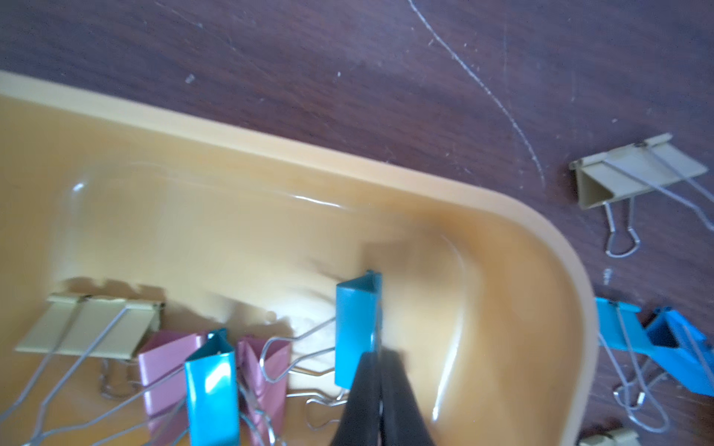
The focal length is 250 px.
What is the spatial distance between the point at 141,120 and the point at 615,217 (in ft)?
0.760

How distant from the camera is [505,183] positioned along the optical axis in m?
0.147

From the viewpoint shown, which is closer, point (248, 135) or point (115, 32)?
point (248, 135)

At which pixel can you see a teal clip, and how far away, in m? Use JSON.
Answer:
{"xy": [356, 328], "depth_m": 0.118}

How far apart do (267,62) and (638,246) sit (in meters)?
0.241

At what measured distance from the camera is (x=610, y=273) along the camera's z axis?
0.509ft

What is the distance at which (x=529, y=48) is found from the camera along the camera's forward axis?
0.460ft

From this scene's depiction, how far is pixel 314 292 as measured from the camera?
144mm

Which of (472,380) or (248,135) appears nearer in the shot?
(248,135)

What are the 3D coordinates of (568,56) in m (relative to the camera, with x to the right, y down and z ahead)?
(0.115, -0.089, 0.142)

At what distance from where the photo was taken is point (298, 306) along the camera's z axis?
0.144 m

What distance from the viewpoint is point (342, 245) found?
14.2 cm

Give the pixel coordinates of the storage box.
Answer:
(270, 143)

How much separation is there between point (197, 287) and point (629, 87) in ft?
0.885

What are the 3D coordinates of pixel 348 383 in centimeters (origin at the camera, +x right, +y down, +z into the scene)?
(-0.9, 7.2, 12.1)

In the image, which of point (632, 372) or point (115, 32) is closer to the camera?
point (115, 32)

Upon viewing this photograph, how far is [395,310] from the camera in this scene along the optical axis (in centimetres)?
14.7

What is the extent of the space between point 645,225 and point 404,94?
0.543ft

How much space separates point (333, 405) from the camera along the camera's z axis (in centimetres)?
15.0
